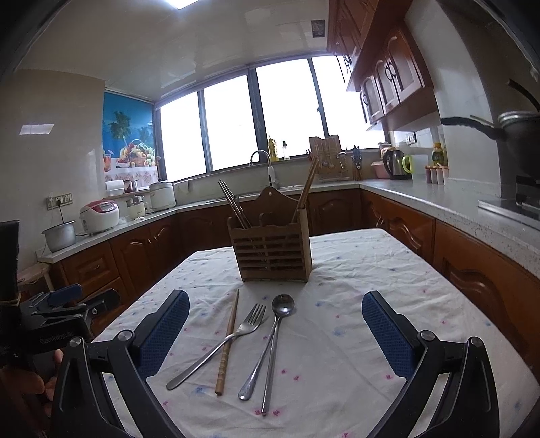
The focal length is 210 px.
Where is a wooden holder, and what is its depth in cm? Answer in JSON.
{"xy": [272, 251], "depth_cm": 39.0}
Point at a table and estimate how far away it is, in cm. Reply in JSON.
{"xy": [388, 270], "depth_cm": 35.7}
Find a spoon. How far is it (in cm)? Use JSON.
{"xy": [283, 305], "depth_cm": 29.5}
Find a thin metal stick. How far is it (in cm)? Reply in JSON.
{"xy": [270, 367], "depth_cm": 19.9}
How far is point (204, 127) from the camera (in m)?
2.07
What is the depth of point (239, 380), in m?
0.18
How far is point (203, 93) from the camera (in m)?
1.97
